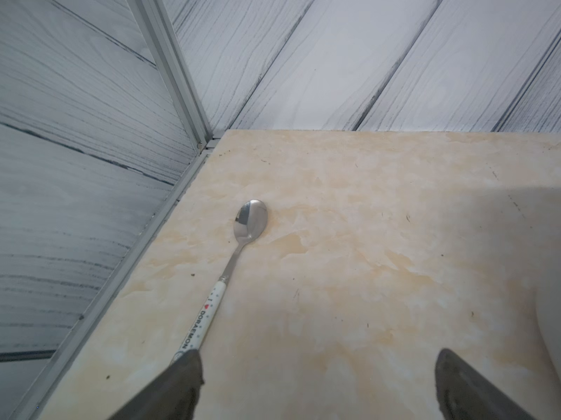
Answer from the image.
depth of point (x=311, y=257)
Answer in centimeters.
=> about 22.9 cm
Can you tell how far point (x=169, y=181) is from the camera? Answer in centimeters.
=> about 41.0 cm
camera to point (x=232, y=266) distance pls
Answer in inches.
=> about 9.2 in
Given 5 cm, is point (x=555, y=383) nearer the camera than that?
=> no
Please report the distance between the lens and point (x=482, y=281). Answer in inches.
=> about 7.2 in
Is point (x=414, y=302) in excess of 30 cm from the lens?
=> no
